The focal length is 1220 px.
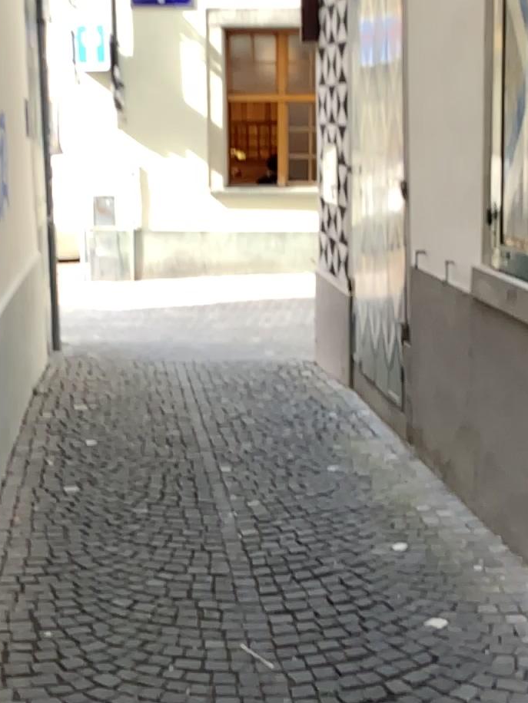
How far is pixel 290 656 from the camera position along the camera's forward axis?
395 cm

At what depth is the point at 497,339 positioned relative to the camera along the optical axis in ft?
16.0

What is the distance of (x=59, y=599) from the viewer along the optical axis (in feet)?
14.3

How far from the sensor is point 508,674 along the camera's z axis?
12.3ft

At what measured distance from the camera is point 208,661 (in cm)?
390

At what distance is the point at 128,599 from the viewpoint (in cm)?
442
